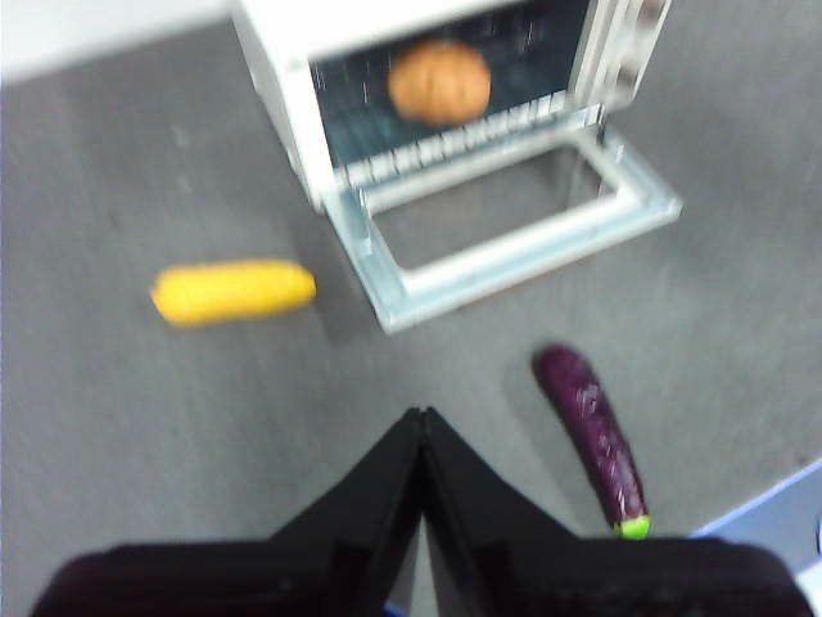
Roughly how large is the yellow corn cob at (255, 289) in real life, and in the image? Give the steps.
Physical size ≈ 13.4 cm
Edge pixels: (153, 298), (313, 285)
Size in pixels = √((313 - 153)² + (298 - 285)²) = 161 px
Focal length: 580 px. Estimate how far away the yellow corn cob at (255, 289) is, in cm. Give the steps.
Distance = focal length · physical size / size in pixels = 580 · 13.4 / 161 = 48.3 cm
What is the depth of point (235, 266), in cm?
51.4
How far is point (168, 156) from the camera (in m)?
0.618
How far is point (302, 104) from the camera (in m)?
0.441
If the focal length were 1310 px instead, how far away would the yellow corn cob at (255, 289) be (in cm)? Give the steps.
Distance = focal length · physical size / size in pixels = 1310 · 13.4 / 161 = 109.0 cm
